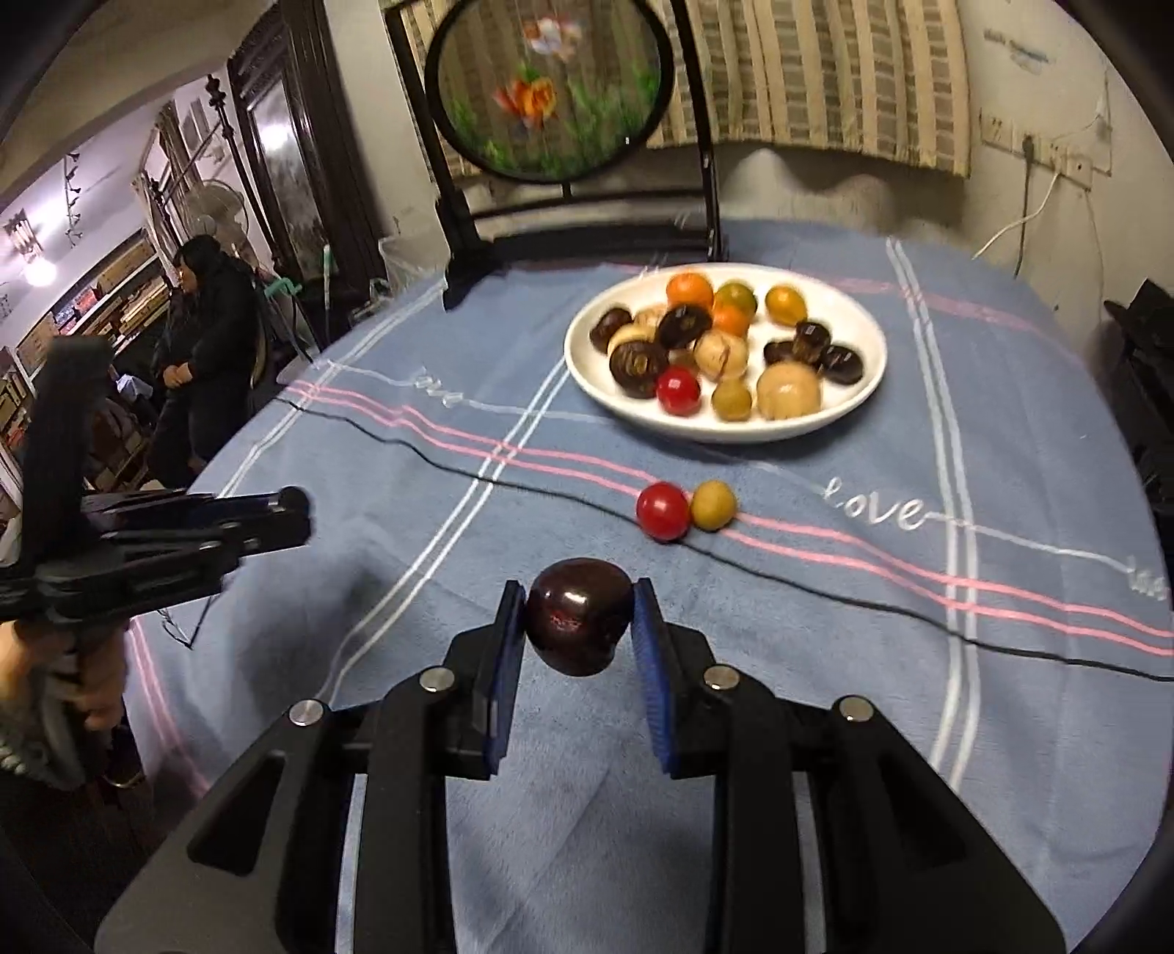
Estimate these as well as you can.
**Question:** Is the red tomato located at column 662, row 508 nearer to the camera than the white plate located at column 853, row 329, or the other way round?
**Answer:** red tomato

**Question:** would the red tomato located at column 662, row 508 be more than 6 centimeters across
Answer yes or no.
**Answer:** no

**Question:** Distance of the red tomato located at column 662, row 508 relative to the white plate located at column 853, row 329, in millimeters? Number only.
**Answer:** 238

